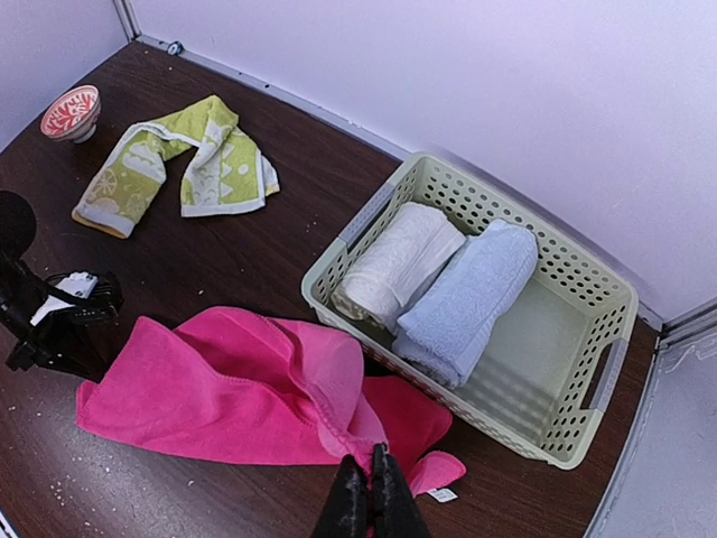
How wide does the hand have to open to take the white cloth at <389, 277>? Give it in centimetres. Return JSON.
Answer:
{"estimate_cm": 6.9}
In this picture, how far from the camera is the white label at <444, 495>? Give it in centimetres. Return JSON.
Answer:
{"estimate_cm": 31.8}
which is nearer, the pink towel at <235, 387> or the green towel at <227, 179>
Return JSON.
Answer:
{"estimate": "pink towel"}
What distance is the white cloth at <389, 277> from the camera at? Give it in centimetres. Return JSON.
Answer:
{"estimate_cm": 35.3}
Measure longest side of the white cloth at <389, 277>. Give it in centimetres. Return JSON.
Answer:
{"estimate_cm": 14.1}
